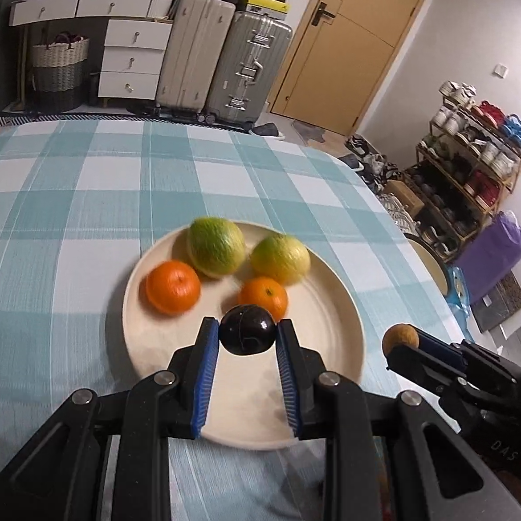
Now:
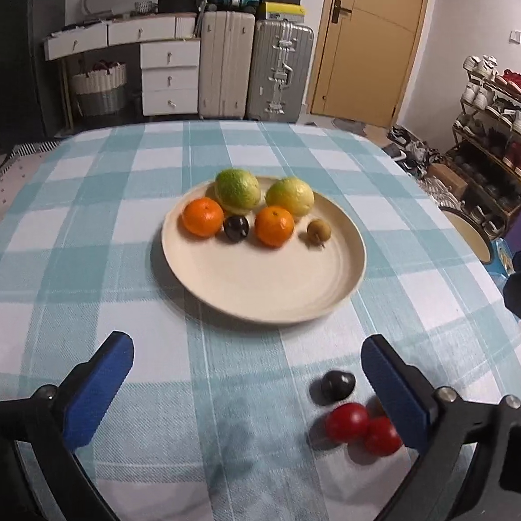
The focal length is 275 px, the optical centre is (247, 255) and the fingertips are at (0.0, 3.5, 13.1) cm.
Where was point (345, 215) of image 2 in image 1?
[338, 280]
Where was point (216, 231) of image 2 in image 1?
[190, 306]
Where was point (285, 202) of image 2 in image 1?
[278, 272]
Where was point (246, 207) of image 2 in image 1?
[228, 272]
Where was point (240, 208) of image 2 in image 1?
[222, 274]
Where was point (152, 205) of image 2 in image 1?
[102, 249]
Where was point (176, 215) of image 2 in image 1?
[138, 280]
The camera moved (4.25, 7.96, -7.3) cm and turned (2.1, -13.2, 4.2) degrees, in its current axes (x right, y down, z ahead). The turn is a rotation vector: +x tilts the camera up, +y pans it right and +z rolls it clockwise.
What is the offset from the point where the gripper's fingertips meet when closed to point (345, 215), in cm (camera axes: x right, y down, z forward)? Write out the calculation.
Same point in image 1: (338, 280)
Lens distortion: small
With the camera's turn undone = (338, 280) rotated by (-2.1, 13.2, -4.2) degrees = (418, 284)
Shift in x = 418 - 345 = 73 px
Pixels from centre = 418 - 247 = 171 px
Depth = (focal length · move right - pixels from centre · move ahead) / shift = (275 · 4.25 - 171 · (-7.3)) / 73 = (1168.75 - (-1248.3)) / 73 = 2417.05 / 73 = 33.1 cm
Right of the camera ≈ 12.4 cm
Down from the camera ≈ -5.1 cm
From the fingertips = (right, down, depth) - fingertips = (12.4, -5.1, 33.1) - (0.0, 3.5, 13.1) = (12.4, -8.6, 20.0) cm
Would the fingertips close on that exact spot? no
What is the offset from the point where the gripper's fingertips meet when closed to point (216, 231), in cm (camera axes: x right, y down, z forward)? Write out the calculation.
Same point in image 1: (190, 306)
Lens distortion: small
With the camera's turn undone = (190, 306) rotated by (-2.1, 13.2, -4.2) degrees = (258, 317)
Shift in y = 317 - 231 = 86 px
Pixels from centre = 317 - 255 = 62 px
Depth = (focal length · move down - pixels from centre · move ahead) / shift = (275 · 7.96 - 62 · (-7.3)) / 86 = (2189 - (-452.6)) / 86 = 2641.6 / 86 = 30.7 cm
Right of the camera = (x - centre x) · depth / focal length = (216 - 247) · 30.7 / 275 = -3.5 cm
Down from the camera = (y - centre y) · depth / focal length = (231 - 255) · 30.7 / 275 = -2.7 cm
From the fingertips = (right, down, depth) - fingertips = (-3.5, -2.7, 30.7) - (0.0, 3.5, 13.1) = (-3.5, -6.2, 17.6) cm
Would the fingertips close on that exact spot? no
